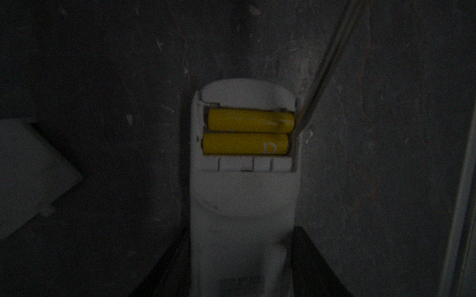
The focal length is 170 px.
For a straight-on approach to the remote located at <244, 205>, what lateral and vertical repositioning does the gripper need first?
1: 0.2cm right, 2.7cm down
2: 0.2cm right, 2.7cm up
2: 0.2cm right, 2.7cm up
